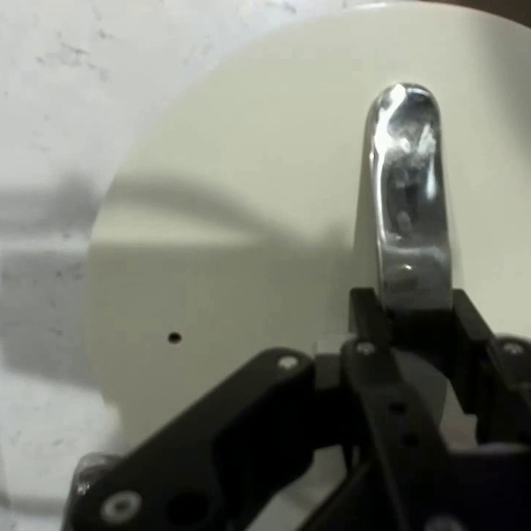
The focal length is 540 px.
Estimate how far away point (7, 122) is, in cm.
17.8
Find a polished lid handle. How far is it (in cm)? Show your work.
Pixel: (411, 184)
Edges: (401, 83), (416, 310)
Size in the image = √((416 − 401)² + (310 − 83)²) = 227 px
Actual size ≈ 6.4 cm
Distance from the camera = focal length × actual size ÷ size in the image = 540 × 6.4 ÷ 227 = 15.2 cm
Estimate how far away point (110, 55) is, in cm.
17.7
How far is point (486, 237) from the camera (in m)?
0.172
